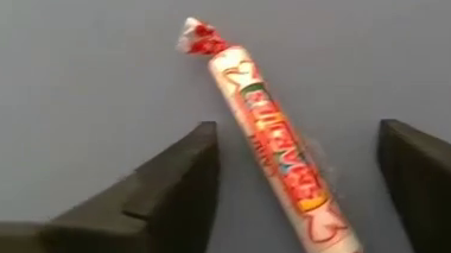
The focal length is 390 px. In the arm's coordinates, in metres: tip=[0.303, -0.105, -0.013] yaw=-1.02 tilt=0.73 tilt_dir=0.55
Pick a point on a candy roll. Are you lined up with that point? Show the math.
Candy roll: at (331, 244)
Where the gripper would land, going straight down: (297, 142)
Error right in the picture ≈ 0.007 m
Error up in the picture ≈ -0.027 m
Picture right, in the arm's axes = (cos(yaw), sin(yaw)) = (cos(-1.02), sin(-1.02)) = (0.523, -0.852)
Picture up, in the arm's axes = (-sin(yaw), cos(yaw)) = (0.852, 0.523)
Move = error right × picture right + error up × picture up = 0.007 × (0.523, -0.852) + (-0.027) × (0.852, 0.523) = (-0.019, -0.020) m
New position = tip + move = (0.303, -0.105) + (-0.019, -0.020) = (0.284, -0.125) m
Length of the move = √((-0.019)² + (-0.020)²) = 0.028 m
Lined up (within 0.02 m)? 0.028 ≥ 0.02, so no
